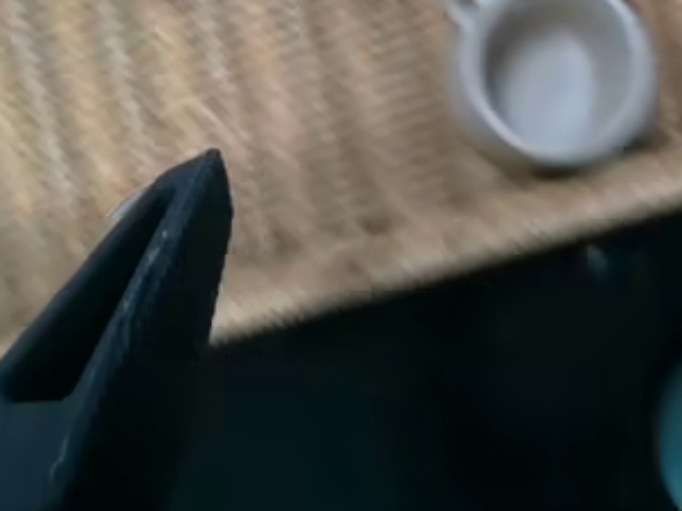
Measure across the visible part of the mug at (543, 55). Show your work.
Physical span: about 5.8 cm
Opposite edges: (456, 64), (650, 46)
Span in the image = sqrt((650 - 456)^2 + (64 - 46)^2) = 195 px
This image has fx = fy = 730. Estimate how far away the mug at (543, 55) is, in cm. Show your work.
Depth = focal length * physical span / span in the image = 730 * 5.8 / 195 = 21.7 cm
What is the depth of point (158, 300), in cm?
9.2
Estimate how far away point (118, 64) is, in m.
0.23
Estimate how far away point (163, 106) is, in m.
0.23
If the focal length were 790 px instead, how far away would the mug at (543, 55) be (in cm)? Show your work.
Depth = focal length * physical span / span in the image = 790 * 5.8 / 195 = 23.5 cm
